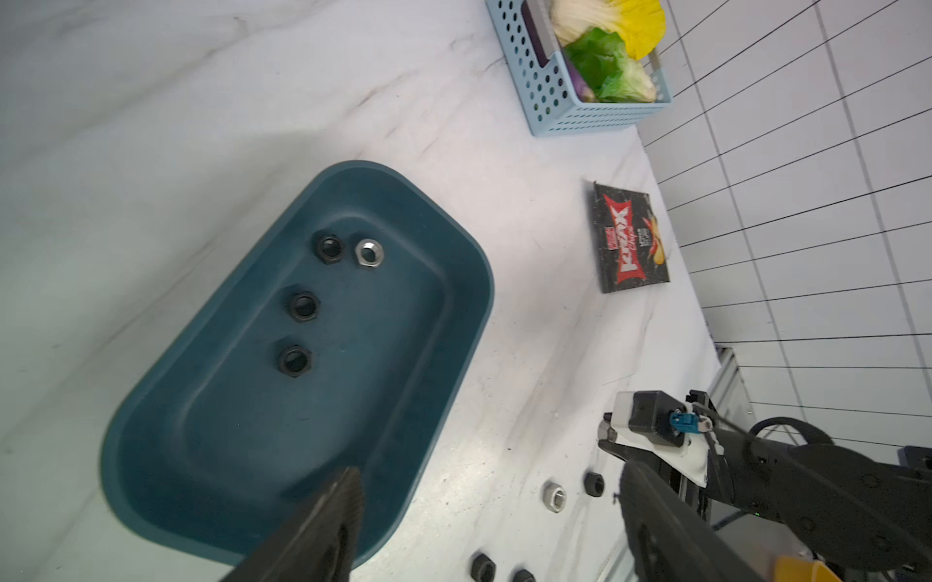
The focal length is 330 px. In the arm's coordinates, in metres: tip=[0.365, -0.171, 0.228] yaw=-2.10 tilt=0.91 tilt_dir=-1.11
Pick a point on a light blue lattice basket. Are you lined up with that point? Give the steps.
Light blue lattice basket: at (558, 114)
Where the gripper would land if lowered vertically: (333, 417)
Offset right in the image ≈ 0.217 m
Offset up in the image ≈ 0.331 m
Image right, in the arm's axes = (cos(yaw), sin(yaw)) = (cos(-2.10), sin(-2.10)) = (-0.505, -0.863)
Image up, in the arm's axes = (-sin(yaw), cos(yaw)) = (0.863, -0.505)
Move = offset right × image right + offset up × image up = 0.217 × (-0.505, -0.863) + 0.331 × (0.863, -0.505) = (0.176, -0.354) m
New position = tip + move = (0.365, -0.171) + (0.176, -0.354) = (0.541, -0.525) m
Distance to move = √(0.176² + (-0.354)²) = 0.395 m
Lined up (within 0.02 m)? 0.395 ≥ 0.02, so no
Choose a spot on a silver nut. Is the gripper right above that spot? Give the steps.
Silver nut: at (370, 253)
Where the gripper would land if lowered vertically: (333, 417)
Offset right in the image ≈ 0.017 m
Offset up in the image ≈ 0.130 m
Image right, in the arm's axes = (cos(yaw), sin(yaw)) = (cos(-2.10), sin(-2.10)) = (-0.505, -0.863)
Image up, in the arm's axes = (-sin(yaw), cos(yaw)) = (0.863, -0.505)
Move = offset right × image right + offset up × image up = 0.017 × (-0.505, -0.863) + 0.130 × (0.863, -0.505) = (0.104, -0.080) m
New position = tip + move = (0.365, -0.171) + (0.104, -0.080) = (0.469, -0.251) m
Distance to move = √(0.104² + (-0.080)²) = 0.131 m
Lined up (within 0.02 m)? 0.131 ≥ 0.02, so no
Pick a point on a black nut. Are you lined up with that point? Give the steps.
Black nut: at (593, 483)
Where the gripper would land if lowered vertically: (333, 417)
Offset right in the image ≈ 0.300 m
Offset up in the image ≈ -0.085 m
Image right, in the arm's axes = (cos(yaw), sin(yaw)) = (cos(-2.10), sin(-2.10)) = (-0.505, -0.863)
Image up, in the arm's axes = (-sin(yaw), cos(yaw)) = (0.863, -0.505)
Move = offset right × image right + offset up × image up = 0.300 × (-0.505, -0.863) + (-0.085) × (0.863, -0.505) = (-0.225, -0.216) m
New position = tip + move = (0.365, -0.171) + (-0.225, -0.216) = (0.140, -0.387) m
Distance to move = √((-0.225)² + (-0.216)²) = 0.312 m
Lined up (within 0.02 m)? 0.312 ≥ 0.02, so no
